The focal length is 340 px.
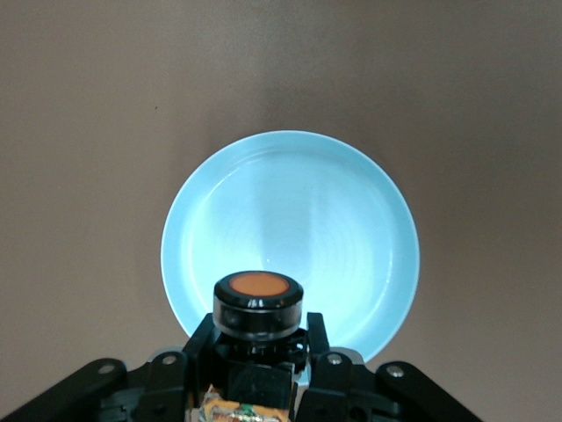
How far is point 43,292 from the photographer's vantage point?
0.275 meters

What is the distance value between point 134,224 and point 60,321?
10.3 centimetres

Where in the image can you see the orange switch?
(257, 304)

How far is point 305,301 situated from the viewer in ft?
0.853

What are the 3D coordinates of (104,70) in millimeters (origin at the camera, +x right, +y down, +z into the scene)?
(-138, -111, 260)

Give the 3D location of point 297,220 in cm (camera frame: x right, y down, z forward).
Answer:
(1.0, 0.4, 25.7)

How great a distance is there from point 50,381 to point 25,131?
0.670 feet

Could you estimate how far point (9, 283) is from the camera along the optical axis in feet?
0.904

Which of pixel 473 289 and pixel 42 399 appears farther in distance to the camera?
pixel 473 289

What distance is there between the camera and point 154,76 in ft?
0.848

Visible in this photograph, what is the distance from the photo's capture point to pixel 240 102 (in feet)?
0.844

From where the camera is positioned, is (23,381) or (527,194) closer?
(527,194)

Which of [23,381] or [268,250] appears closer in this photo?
[268,250]

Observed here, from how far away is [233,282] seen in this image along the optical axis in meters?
0.140

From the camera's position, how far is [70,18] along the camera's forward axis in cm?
25.8

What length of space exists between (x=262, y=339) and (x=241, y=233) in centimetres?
14.2

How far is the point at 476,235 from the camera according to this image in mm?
256

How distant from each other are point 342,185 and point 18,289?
27.3 cm
